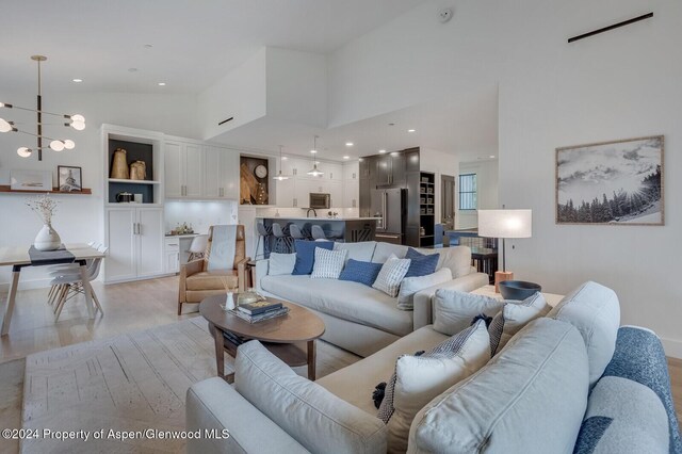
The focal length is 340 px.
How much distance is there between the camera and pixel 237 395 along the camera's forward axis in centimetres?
108

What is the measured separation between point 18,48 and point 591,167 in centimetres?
648

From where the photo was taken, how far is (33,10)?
3318 millimetres

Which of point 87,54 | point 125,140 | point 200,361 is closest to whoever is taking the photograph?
point 200,361

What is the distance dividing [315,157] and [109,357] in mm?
6665

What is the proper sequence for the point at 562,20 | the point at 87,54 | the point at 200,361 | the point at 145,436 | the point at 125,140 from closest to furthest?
the point at 145,436, the point at 200,361, the point at 562,20, the point at 87,54, the point at 125,140

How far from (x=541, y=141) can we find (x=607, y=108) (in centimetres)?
58

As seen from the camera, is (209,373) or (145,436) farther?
(209,373)

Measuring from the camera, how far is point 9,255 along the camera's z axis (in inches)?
146

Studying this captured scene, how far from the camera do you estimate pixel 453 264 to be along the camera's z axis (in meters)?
3.16

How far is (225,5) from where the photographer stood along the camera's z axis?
380 centimetres

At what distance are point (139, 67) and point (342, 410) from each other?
19.3 ft

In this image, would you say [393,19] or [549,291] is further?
[393,19]

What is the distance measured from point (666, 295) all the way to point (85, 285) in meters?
5.81

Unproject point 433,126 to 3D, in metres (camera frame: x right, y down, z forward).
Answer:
(1.51, -1.65, 5.55)

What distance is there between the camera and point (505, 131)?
3.72 meters

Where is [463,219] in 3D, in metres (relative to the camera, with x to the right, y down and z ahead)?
(3.86, -0.25, 10.70)

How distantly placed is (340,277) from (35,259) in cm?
311

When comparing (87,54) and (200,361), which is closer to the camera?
(200,361)

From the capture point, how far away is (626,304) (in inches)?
122

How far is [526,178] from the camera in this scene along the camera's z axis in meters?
3.62

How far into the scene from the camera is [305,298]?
330cm

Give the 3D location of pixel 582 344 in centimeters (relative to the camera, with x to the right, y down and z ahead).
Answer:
(79, 38, 110)
